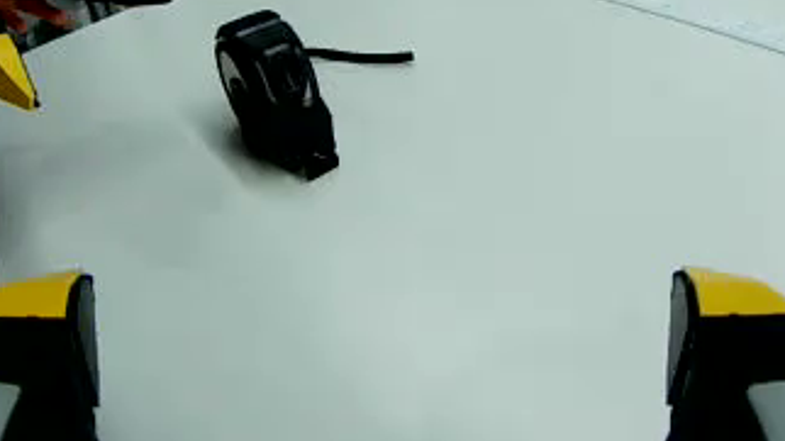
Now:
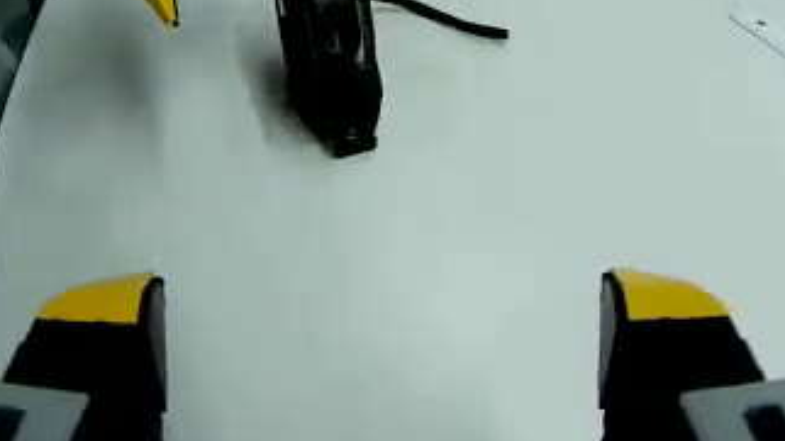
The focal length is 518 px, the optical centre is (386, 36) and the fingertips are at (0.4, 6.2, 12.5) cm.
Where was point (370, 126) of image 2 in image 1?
[330, 147]
